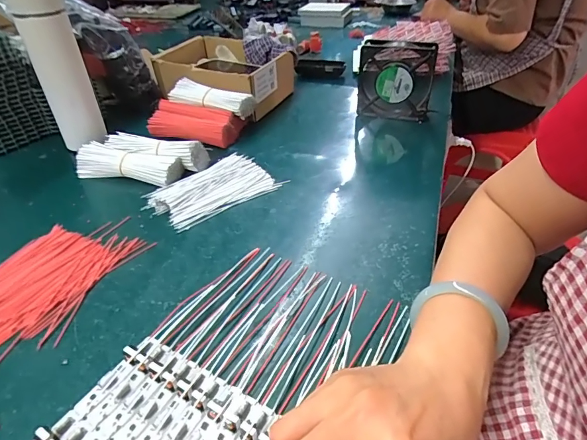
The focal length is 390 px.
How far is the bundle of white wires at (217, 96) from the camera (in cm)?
67.2
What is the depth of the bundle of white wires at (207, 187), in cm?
52.3
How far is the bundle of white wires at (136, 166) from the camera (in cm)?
56.4
